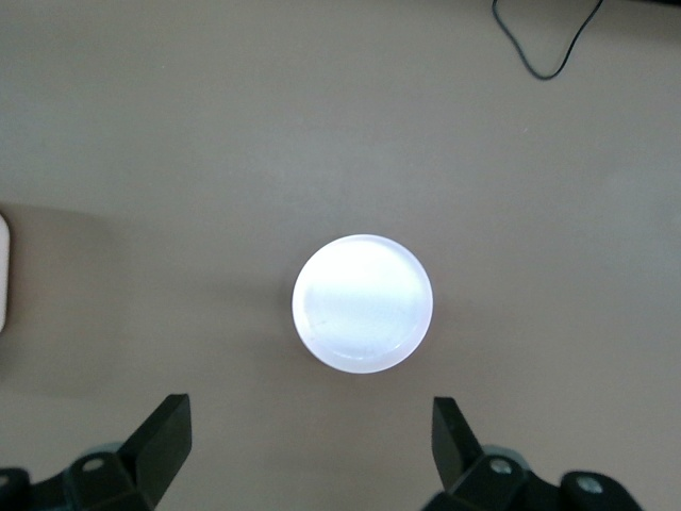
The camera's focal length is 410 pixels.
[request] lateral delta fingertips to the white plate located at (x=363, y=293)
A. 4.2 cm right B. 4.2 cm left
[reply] A
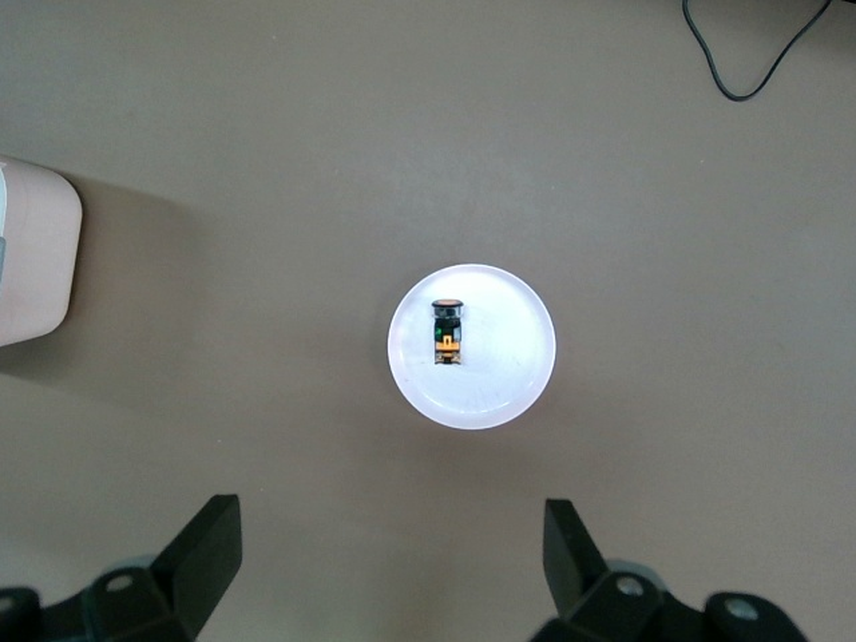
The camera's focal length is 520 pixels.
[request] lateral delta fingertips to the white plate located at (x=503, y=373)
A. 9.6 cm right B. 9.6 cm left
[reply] A
